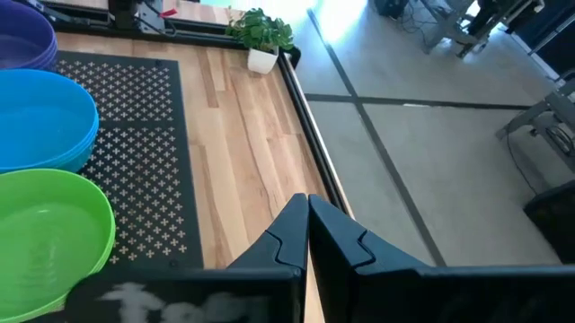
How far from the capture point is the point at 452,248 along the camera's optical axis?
1759 millimetres

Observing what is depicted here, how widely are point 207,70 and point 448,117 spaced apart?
8.209 ft

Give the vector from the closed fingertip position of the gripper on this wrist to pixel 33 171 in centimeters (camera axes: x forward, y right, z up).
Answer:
(13.7, -22.5, 0.9)

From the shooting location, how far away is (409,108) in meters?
2.47

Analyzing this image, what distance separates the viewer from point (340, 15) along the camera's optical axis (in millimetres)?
2989

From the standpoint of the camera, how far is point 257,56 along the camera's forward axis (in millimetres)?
693

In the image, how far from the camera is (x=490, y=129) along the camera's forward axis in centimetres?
270.3

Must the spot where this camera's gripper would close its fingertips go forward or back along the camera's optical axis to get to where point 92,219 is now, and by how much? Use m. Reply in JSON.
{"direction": "forward", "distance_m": 0.159}

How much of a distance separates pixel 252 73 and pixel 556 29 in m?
5.00

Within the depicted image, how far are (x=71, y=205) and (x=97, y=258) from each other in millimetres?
59

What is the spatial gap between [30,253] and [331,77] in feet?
7.52

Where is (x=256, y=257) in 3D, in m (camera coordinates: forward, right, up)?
(0.062, -0.007, -0.021)

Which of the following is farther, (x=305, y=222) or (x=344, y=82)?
(x=344, y=82)

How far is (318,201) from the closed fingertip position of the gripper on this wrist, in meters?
0.01

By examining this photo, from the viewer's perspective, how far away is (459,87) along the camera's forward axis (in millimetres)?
2971

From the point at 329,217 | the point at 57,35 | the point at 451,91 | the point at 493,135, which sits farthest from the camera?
the point at 451,91

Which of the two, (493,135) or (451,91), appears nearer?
(493,135)

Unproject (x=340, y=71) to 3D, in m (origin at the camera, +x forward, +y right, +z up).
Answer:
(2.432, 0.439, 0.740)

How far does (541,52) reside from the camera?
157.66 inches

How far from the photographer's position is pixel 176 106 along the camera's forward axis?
1.331ft

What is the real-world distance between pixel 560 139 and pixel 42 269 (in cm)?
335.2

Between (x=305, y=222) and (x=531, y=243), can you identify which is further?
(x=531, y=243)

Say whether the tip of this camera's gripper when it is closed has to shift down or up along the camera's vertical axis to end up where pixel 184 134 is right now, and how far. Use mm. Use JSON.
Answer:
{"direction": "up", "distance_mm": 53}

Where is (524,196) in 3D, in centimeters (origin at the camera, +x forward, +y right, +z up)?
(229.3, 187.3, -28.1)

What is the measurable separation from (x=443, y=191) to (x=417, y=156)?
11.81 inches

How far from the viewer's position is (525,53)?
13.711 ft

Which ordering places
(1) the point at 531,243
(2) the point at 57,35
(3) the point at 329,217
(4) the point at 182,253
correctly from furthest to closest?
1. (1) the point at 531,243
2. (2) the point at 57,35
3. (4) the point at 182,253
4. (3) the point at 329,217
